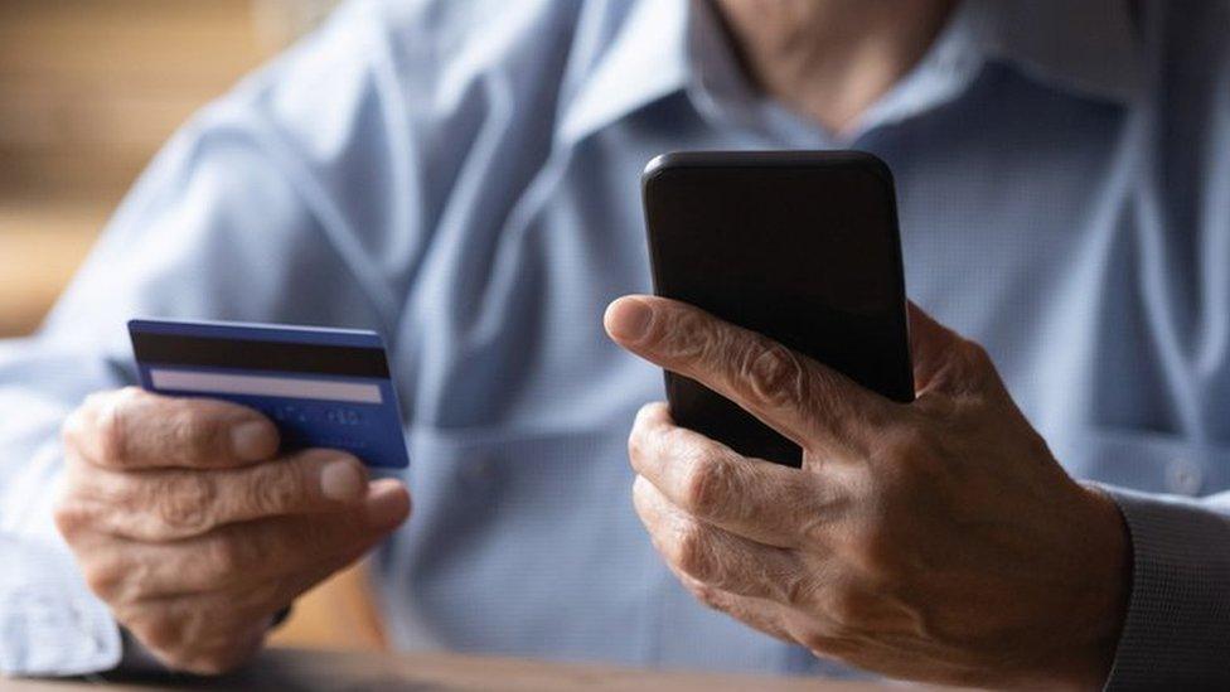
| the black smartphone seen at 780,270 grip opening | 8 cm |
| longest extent of the credit card seen at 282,380 | 9 cm |
| lens-to-black smartphone seen at 780,270 distance | 70 cm |
| est. distance the credit card seen at 282,380 to the black smartphone seen at 780,270 | 17 cm |
